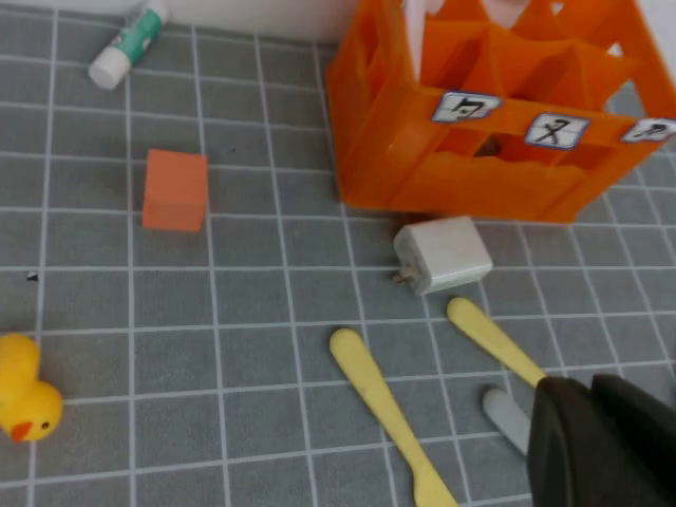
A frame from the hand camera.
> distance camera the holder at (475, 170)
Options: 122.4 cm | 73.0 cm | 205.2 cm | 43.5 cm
43.5 cm
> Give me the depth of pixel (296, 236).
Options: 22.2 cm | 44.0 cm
44.0 cm
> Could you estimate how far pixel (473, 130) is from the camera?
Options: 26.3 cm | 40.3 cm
40.3 cm
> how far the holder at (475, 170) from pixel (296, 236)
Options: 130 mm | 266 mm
130 mm
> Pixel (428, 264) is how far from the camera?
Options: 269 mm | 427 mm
427 mm
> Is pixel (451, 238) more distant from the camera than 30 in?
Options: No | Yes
No
